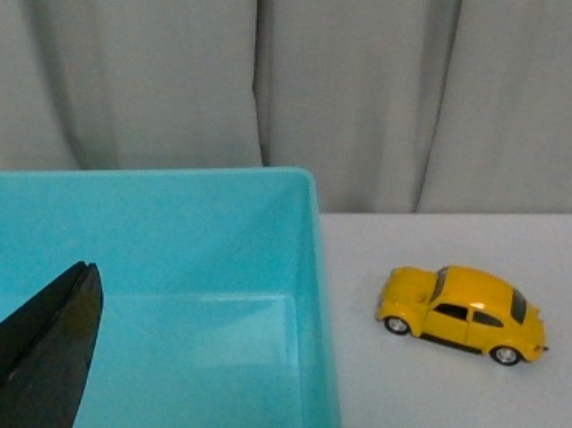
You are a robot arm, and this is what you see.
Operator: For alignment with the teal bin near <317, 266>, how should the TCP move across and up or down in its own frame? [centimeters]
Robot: Aligning the claw with the teal bin near <317, 266> in gripper coordinates takes 0.6 cm to the right and 15.0 cm down.
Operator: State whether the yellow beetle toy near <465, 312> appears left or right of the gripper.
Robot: In this image, the yellow beetle toy near <465, 312> sits on the gripper's right.
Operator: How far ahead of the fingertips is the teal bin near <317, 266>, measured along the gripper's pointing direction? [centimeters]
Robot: In the gripper's forward direction, the gap from the tips to the teal bin near <317, 266> measures 16.7 cm.
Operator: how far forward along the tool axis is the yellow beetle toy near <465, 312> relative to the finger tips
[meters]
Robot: In the pointing direction, the distance still to close between the jaws and the yellow beetle toy near <465, 312> is 0.204 m.
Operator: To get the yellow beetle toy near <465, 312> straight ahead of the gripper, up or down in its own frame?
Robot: In the gripper frame, the vertical direction toward the yellow beetle toy near <465, 312> is down.
